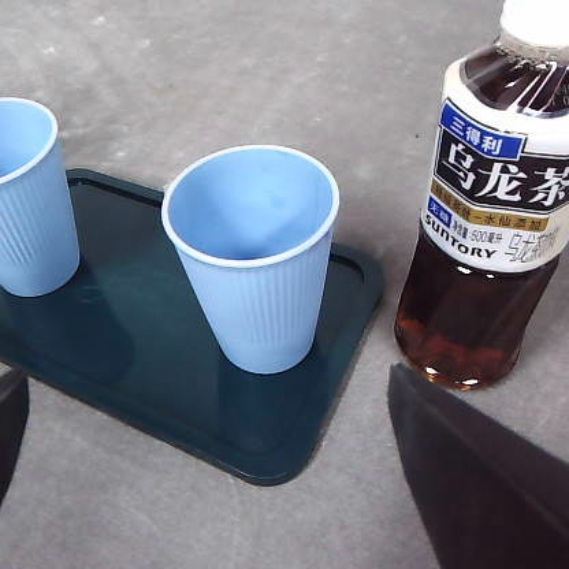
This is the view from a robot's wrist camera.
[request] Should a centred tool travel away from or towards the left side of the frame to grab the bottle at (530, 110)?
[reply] Away from.
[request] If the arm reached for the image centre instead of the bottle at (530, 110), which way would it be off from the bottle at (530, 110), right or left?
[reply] Left.
